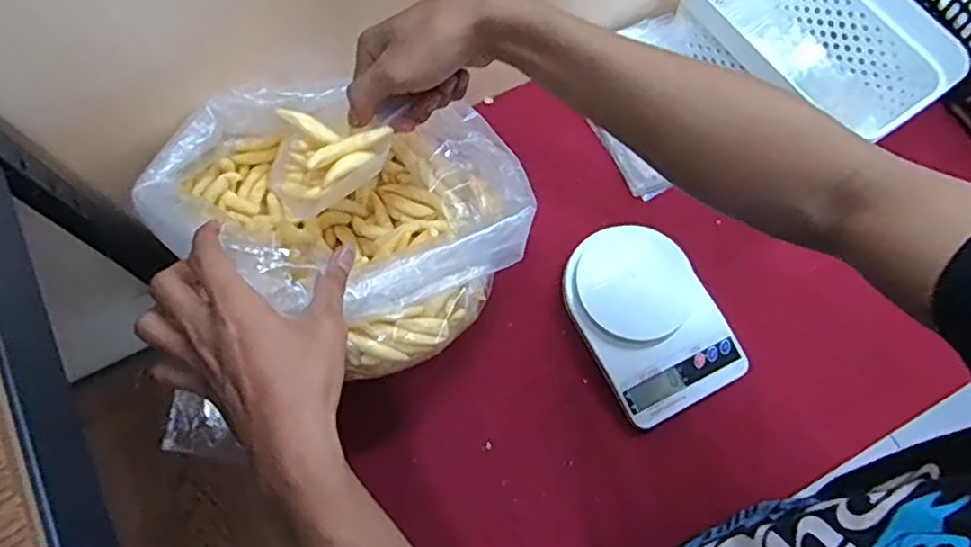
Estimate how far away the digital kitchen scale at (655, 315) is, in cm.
59.7
